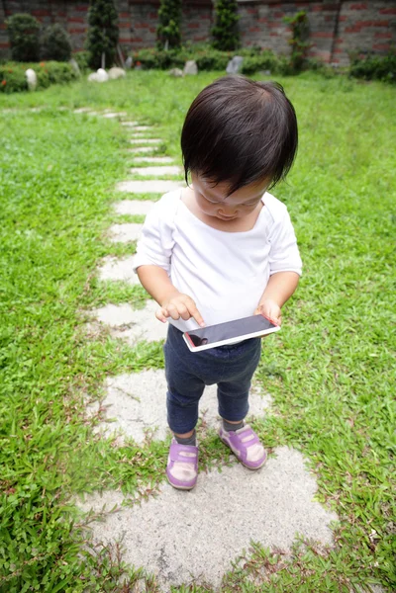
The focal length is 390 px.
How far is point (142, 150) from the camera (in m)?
5.051
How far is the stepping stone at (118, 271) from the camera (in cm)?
270.9
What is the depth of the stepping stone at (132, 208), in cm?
353.3
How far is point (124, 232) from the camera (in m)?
3.123
